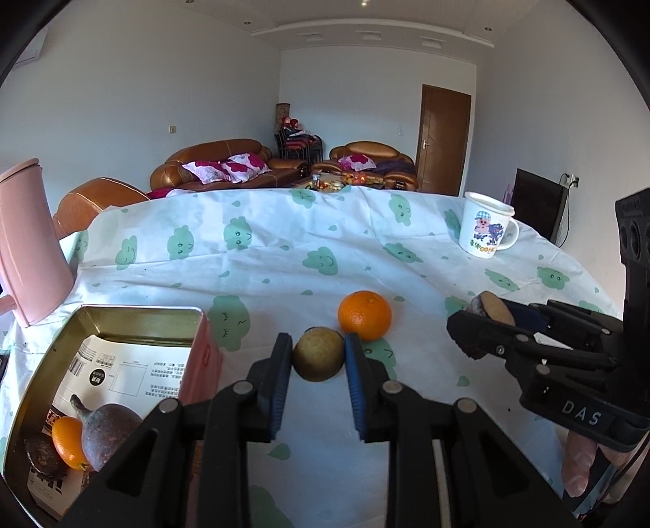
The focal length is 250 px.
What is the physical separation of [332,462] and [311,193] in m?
0.382

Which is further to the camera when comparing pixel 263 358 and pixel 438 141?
pixel 438 141

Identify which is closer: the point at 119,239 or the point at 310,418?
the point at 310,418

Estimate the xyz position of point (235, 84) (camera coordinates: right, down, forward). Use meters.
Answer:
(-1.204, -2.844, 2.677)

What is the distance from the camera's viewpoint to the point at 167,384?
154 millimetres

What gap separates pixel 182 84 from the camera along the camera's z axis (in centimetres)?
189.6

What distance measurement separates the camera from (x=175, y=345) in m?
0.186

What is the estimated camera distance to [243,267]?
0.299 meters

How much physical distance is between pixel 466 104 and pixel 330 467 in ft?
15.943

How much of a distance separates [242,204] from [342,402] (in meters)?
0.324

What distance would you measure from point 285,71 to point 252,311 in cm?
511.3

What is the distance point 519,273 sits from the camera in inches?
12.71

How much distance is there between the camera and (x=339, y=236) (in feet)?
1.256

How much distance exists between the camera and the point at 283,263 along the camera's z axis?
31.7 cm

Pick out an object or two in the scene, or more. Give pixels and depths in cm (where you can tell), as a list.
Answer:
- purple-brown fruit (107, 432)
- small yellow-brown round fruit (318, 353): 10.9 cm
- open pink tin (49, 365)
- orange (365, 315): 19.7 cm

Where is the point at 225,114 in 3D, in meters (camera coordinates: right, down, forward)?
(-1.297, -2.292, 2.753)

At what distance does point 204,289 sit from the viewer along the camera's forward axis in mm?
261

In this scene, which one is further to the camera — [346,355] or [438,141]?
[438,141]
